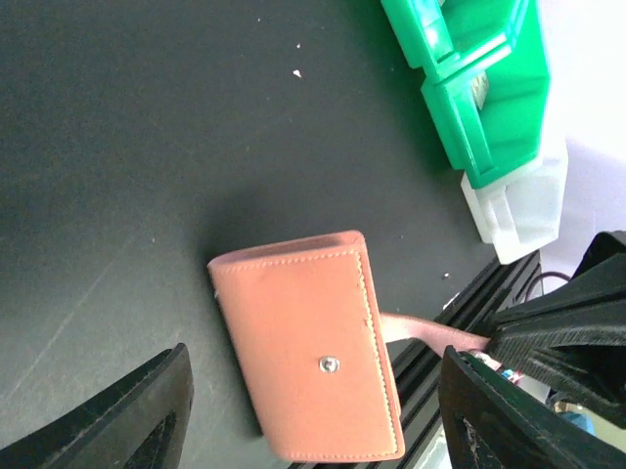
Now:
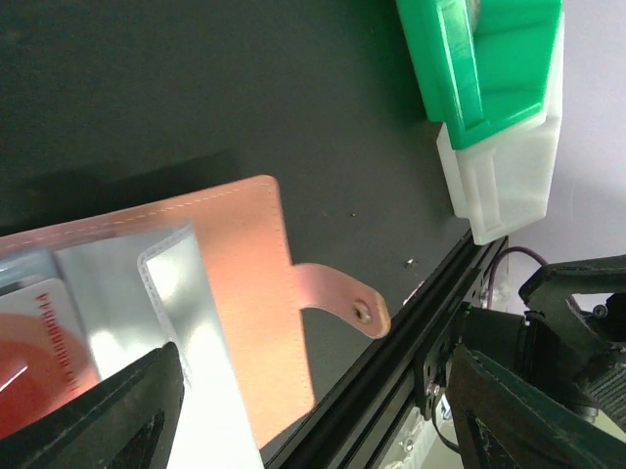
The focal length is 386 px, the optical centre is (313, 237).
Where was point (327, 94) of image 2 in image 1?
[381, 158]
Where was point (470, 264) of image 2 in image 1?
[501, 284]
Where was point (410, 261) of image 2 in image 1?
[446, 275]
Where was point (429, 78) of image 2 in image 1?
[450, 140]
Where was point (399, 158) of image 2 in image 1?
[432, 197]
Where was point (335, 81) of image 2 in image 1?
[386, 149]
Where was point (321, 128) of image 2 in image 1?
[379, 180]
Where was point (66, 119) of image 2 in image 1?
[264, 183]
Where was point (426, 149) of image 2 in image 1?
[453, 189]
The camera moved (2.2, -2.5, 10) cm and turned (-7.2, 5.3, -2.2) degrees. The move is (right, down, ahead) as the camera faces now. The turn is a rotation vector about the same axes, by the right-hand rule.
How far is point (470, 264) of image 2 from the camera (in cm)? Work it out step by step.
Match in image 1: (501, 284)
Lens distortion: small
With the camera's turn undone = (501, 284) rotated by (7.2, -5.3, 2.2) degrees = (456, 241)
Parallax in y = 241 - 264 = -23 px
Pixels from centre = 241 - 237 = 4 px
Depth = (focal length × move down - pixels from centre × move ahead) / parallax = (386 × (-2.5) - 4 × 10) / (-23) = (-965 - 40) / (-23) = -1005 / (-23) = 43.7 cm
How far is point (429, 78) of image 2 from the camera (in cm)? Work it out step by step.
Match in image 1: (450, 140)
Lens distortion: small
With the camera's turn undone = (450, 140) rotated by (7.2, -5.3, 2.2) degrees = (420, 95)
Parallax in y = 95 - 78 = 17 px
Pixels from centre = 95 - 237 = -142 px
Depth = (focal length × move down - pixels from centre × move ahead) / parallax = (386 × (-2.5) - (-142) × 10) / 17 = (-965 - (-1420)) / 17 = 455 / 17 = 26.8 cm
